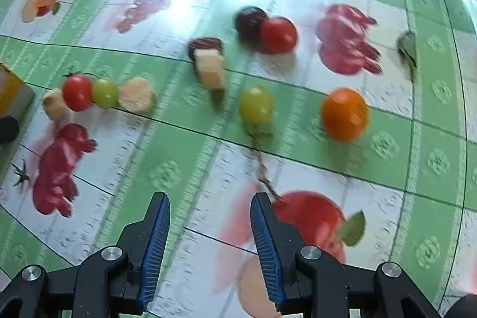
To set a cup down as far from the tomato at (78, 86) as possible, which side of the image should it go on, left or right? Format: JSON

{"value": "right"}

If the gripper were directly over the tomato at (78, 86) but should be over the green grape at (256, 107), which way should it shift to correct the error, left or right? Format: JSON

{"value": "right"}

